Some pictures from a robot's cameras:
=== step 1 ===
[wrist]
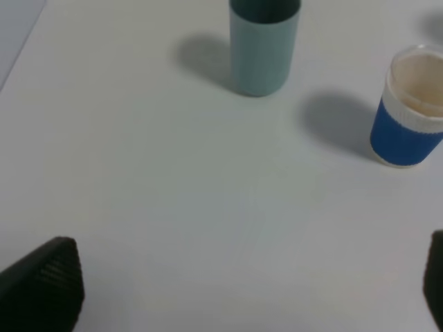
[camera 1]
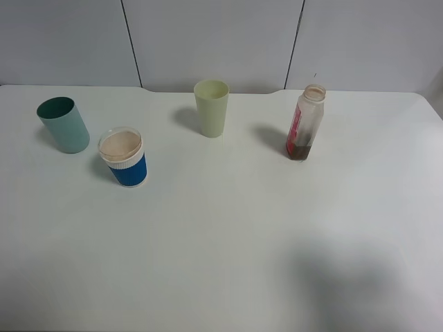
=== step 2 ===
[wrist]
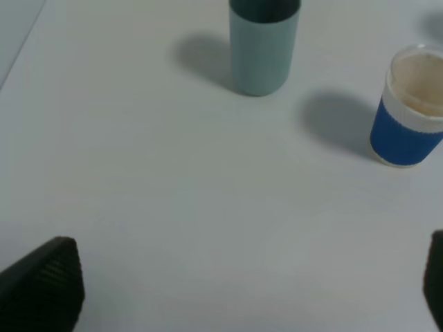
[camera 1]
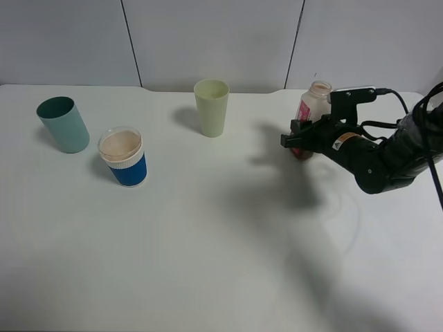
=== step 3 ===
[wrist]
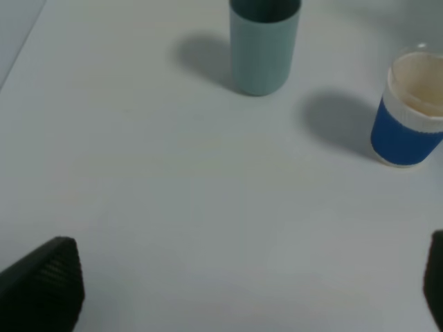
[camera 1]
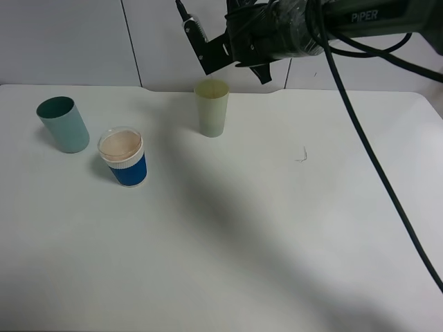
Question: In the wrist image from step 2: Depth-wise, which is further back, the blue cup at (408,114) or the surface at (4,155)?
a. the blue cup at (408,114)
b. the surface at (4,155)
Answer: b. the surface at (4,155)

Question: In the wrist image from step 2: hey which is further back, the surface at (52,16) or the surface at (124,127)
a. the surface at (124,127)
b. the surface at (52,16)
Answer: b. the surface at (52,16)

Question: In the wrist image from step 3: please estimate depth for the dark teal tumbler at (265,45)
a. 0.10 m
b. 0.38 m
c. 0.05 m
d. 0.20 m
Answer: b. 0.38 m

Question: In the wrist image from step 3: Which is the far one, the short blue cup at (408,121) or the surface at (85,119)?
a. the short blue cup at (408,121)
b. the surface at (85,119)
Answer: b. the surface at (85,119)

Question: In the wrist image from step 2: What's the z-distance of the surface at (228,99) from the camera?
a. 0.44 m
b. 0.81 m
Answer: a. 0.44 m

